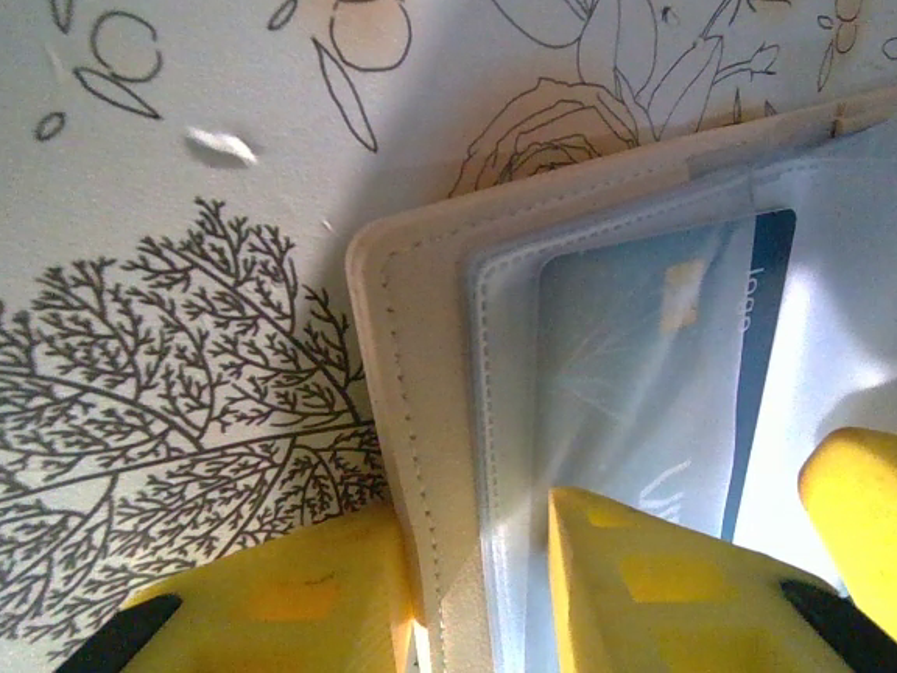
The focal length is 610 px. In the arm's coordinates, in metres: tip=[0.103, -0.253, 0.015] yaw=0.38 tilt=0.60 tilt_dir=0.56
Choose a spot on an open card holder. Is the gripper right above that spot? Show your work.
Open card holder: at (415, 393)
Where the gripper would land: (477, 522)
Gap right in the image ≈ -0.010 m
Gap up in the image ≈ 0.026 m
Image right, in the arm's axes = (cos(yaw), sin(yaw)) = (cos(0.38), sin(0.38)) = (0.929, 0.371)
Image up, in the arm's axes = (-sin(yaw), cos(yaw)) = (-0.371, 0.929)
Move = gap right × image right + gap up × image up = -0.010 × (0.929, 0.371) + 0.026 × (-0.371, 0.929) = (-0.019, 0.020) m
New position = tip + move = (0.103, -0.253) + (-0.019, 0.020) = (0.084, -0.233) m
Length of the move = √((-0.019)² + 0.020²) = 0.028 m
Lined up (within 0.02 m)? 0.028 ≥ 0.02, so no
